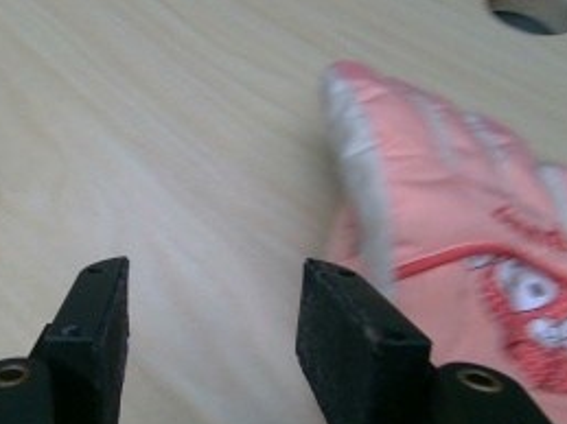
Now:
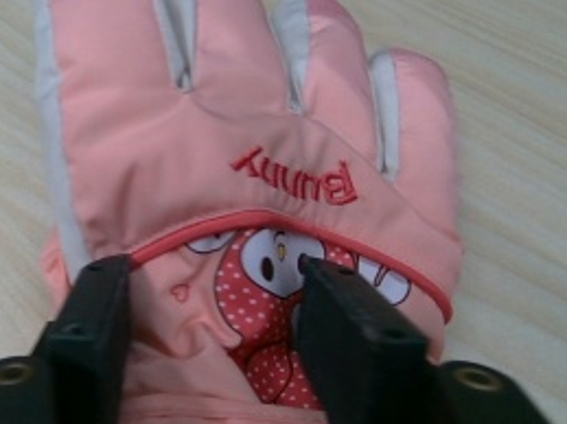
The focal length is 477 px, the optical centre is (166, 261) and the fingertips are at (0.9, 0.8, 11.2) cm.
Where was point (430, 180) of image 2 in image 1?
out of view
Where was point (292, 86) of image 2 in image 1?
[499, 176]
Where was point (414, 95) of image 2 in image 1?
out of view
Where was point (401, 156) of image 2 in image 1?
out of view
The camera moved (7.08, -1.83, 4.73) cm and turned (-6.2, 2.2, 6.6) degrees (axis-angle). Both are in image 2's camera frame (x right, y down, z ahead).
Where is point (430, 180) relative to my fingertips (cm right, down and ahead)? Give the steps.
In image 1: out of view, so can't triangulate
Estimated depth ≈ 11.6 cm
Right of the camera = (x - centre x) * depth / focal length = (430 - 166) * 11.6 / 477 = 6.4 cm
Down from the camera = (y - centre y) * depth / focal length = (180 - 261) * 11.6 / 477 = -2.0 cm
Offset = (right, down, depth) - fingertips = (6.4, -2.0, 11.6) - (0.9, 0.8, 11.2) = (5.5, -2.8, 0.4) cm
Is that point where the fingertips would close? no
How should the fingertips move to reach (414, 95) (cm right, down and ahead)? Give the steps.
In image 1: out of view, so can't triangulate
Estimated depth ≈ 12.8 cm
Right of the camera = (x - centre x) * depth / focal length = (414 - 166) * 12.8 / 477 = 6.7 cm
Down from the camera = (y - centre y) * depth / focal length = (95 - 261) * 12.8 / 477 = -4.5 cm
Offset = (right, down, depth) - fingertips = (6.7, -4.5, 12.8) - (0.9, 0.8, 11.2) = (5.8, -5.3, 1.6) cm
Is that point where the fingertips would close? no
